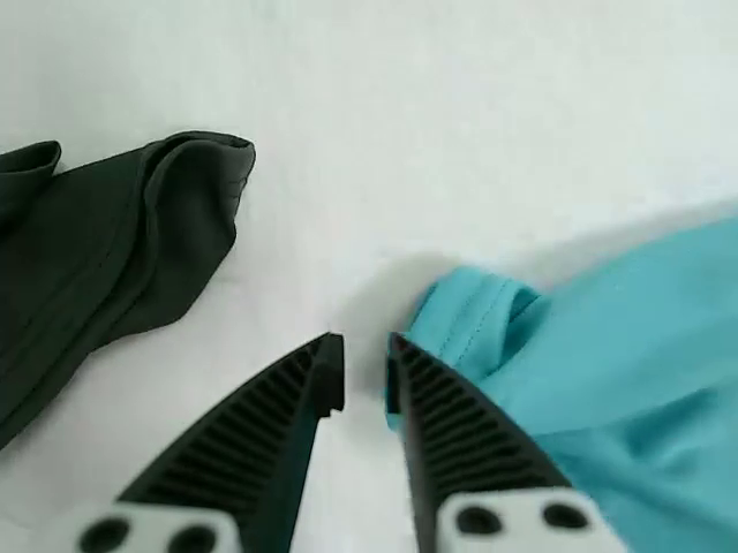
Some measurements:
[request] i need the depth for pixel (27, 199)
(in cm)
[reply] about 20.2 centimetres
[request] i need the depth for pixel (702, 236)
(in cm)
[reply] about 18.3 centimetres
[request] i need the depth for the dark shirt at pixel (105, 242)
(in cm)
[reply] about 19.6 centimetres
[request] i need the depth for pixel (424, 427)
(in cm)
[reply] about 9.8 centimetres
